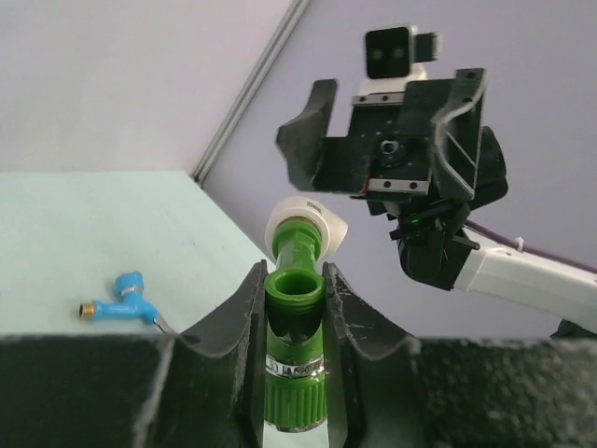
Between the spot at [541, 224] and the spot at [451, 265], the one more in the foreground is the spot at [451, 265].
From the spot at [496, 18] to the spot at [451, 265] it is 56 cm.
In this image, the depth of the spot at [33, 44] is roughly 50 cm.
Of the spot at [192, 434] and the spot at [496, 18], the one sitting further away is the spot at [496, 18].
The spot at [33, 44] and the spot at [192, 434] are 64 cm apart.
The camera is separated from the spot at [81, 251] by 57 cm.
